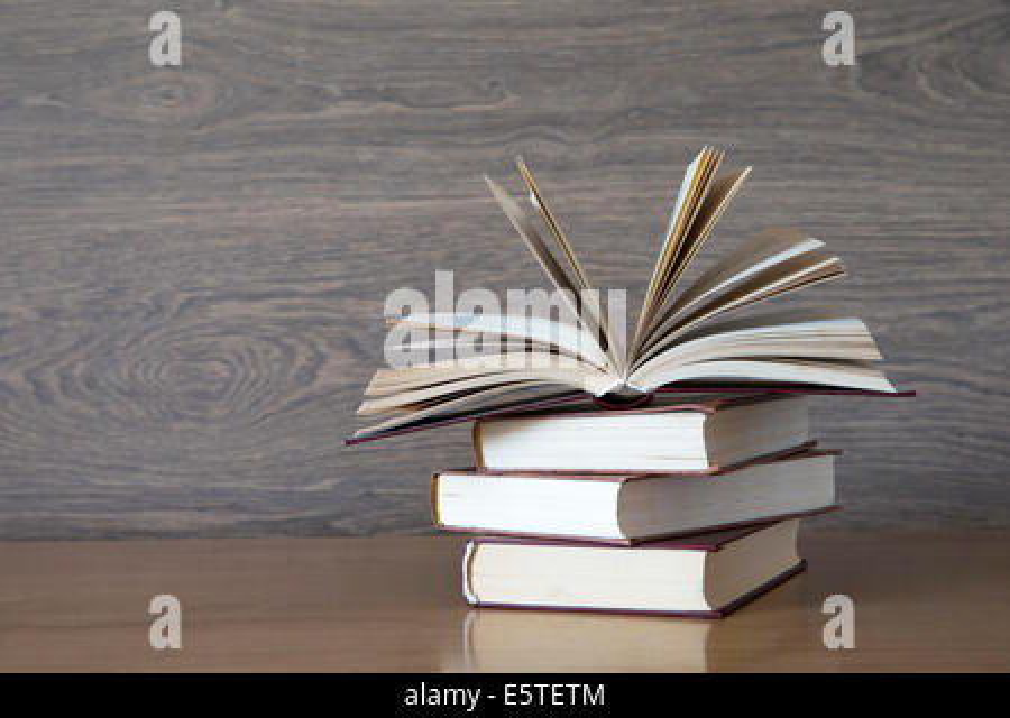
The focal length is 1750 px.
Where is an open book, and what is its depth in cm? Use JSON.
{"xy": [658, 328], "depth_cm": 87.6}
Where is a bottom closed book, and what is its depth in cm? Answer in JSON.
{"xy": [634, 573], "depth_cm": 85.3}
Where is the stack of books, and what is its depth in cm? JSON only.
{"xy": [631, 418], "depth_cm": 85.1}
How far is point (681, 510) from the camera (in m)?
0.87
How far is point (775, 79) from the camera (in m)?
1.15
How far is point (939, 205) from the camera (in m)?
1.15
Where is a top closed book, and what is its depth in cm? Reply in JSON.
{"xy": [645, 436], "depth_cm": 84.9}
